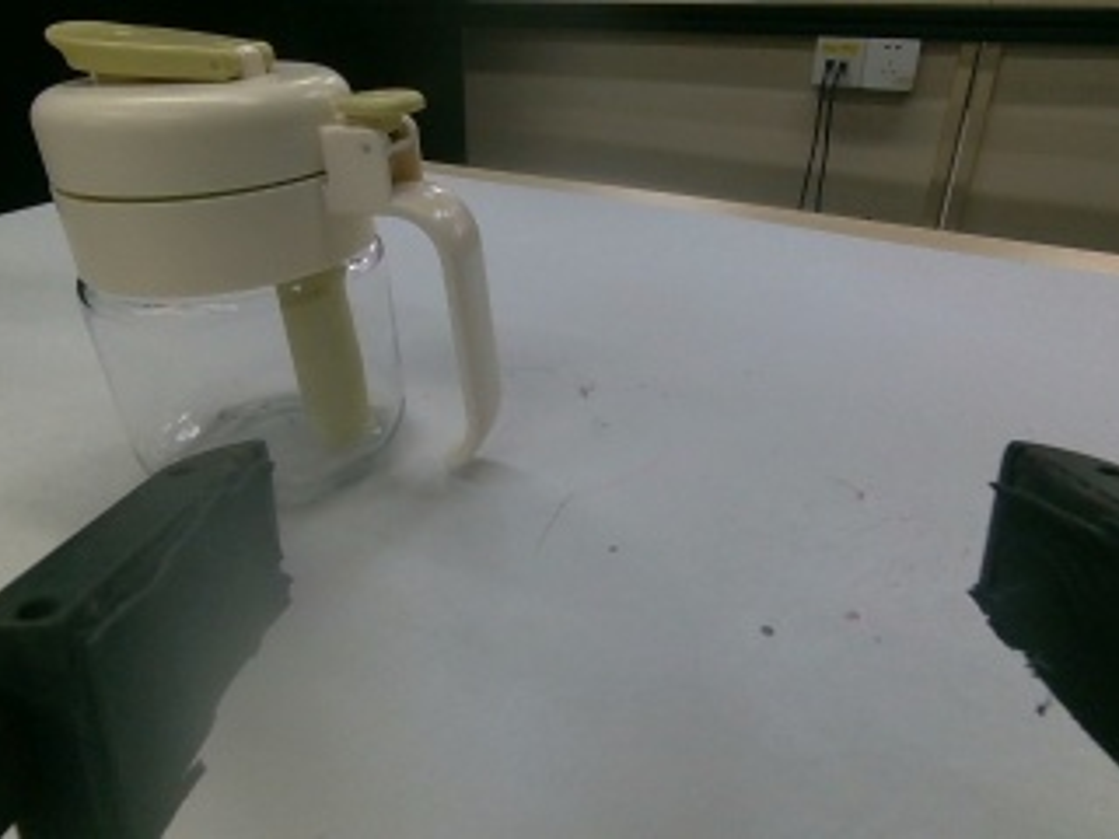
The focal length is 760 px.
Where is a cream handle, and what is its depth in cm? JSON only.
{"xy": [421, 204], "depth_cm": 19.4}
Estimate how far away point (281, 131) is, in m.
0.180
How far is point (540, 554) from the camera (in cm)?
20.9
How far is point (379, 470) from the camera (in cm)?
24.4
